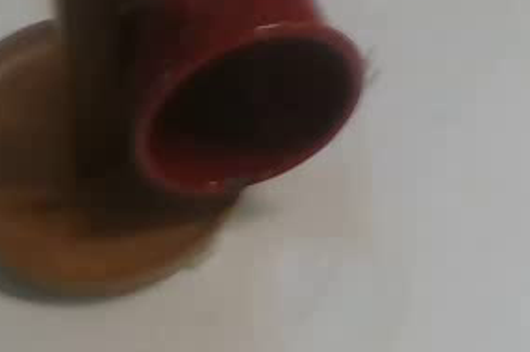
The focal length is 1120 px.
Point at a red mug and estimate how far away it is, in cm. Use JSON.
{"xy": [245, 82], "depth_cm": 51.0}
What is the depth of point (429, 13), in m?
0.59
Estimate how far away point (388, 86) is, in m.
0.57
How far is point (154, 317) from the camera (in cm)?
51.0
